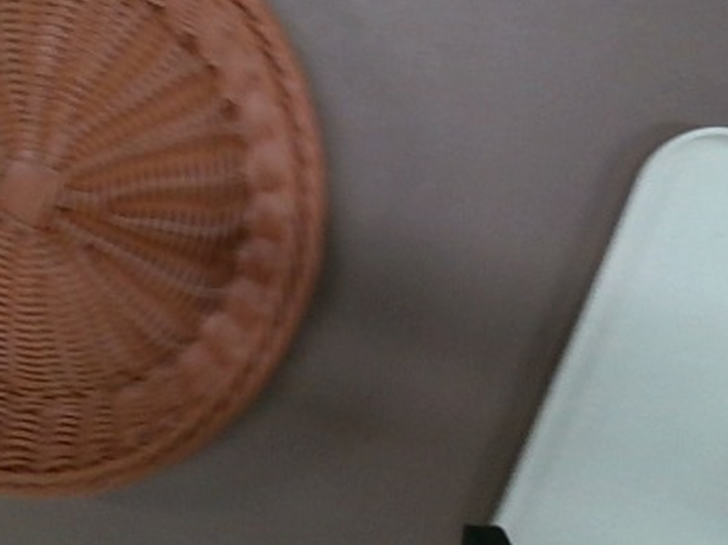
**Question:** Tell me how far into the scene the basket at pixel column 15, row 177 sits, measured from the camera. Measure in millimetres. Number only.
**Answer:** 400

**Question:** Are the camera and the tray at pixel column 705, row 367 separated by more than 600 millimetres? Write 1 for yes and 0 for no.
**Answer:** 0

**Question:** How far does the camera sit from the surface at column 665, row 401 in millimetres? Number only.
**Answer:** 425

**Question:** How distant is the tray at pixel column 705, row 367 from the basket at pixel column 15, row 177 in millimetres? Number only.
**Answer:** 356

